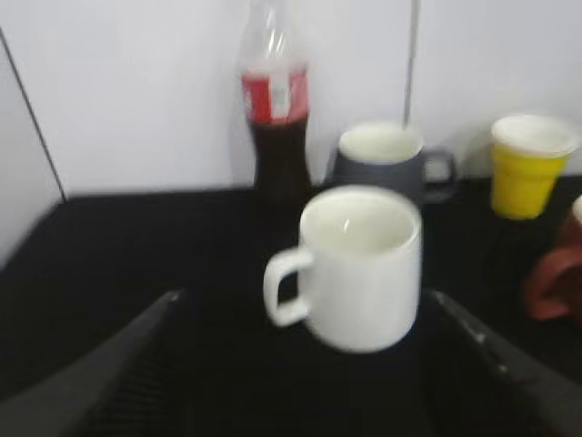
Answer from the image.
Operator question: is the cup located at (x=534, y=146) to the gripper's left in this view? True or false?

False.

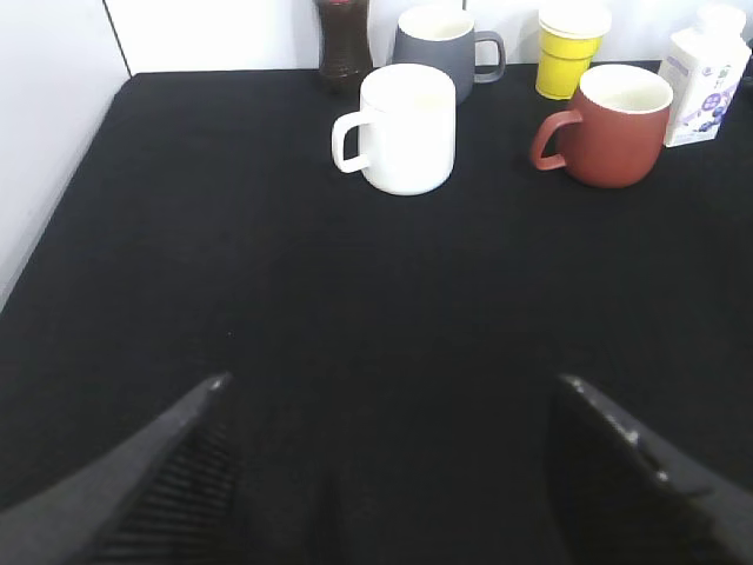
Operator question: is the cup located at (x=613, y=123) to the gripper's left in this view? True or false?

False.

